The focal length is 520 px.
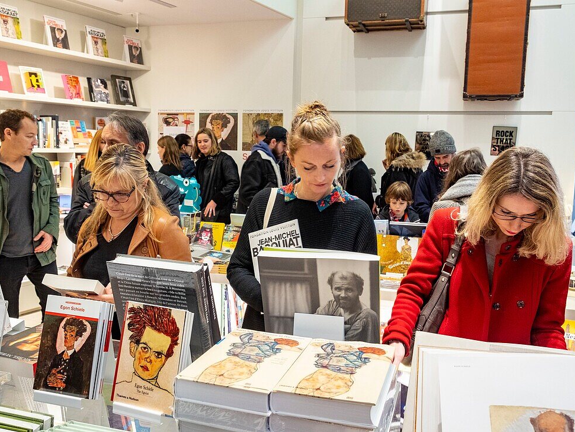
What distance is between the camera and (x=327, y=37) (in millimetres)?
6393

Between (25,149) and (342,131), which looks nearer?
(342,131)

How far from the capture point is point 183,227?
3.29 meters

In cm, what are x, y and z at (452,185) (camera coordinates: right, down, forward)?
(104, -19, 329)

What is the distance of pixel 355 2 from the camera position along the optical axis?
5762 millimetres

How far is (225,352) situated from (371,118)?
559cm

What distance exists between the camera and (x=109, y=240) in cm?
192

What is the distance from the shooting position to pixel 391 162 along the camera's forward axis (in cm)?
547

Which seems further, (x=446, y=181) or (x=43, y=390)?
(x=446, y=181)

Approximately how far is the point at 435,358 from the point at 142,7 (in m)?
6.05

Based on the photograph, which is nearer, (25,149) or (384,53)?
(25,149)

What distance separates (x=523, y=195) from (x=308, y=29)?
5515 mm

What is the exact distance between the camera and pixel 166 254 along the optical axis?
1.91 meters

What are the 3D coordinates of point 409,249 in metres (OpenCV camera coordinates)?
(0.68, 0.19, 2.90)

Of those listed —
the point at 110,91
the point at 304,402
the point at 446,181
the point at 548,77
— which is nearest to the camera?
the point at 304,402

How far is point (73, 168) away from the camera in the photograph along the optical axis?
5.86m

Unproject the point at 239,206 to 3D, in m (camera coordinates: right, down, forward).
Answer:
(-0.49, -0.10, 5.22)

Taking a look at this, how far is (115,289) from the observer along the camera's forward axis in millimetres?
1210

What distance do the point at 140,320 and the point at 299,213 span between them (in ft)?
2.35

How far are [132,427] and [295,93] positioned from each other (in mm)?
5879

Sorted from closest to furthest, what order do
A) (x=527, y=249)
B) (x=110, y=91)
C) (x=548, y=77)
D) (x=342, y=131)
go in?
(x=527, y=249), (x=342, y=131), (x=548, y=77), (x=110, y=91)

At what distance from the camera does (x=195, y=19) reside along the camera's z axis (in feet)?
21.5

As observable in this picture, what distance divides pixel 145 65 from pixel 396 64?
342 centimetres
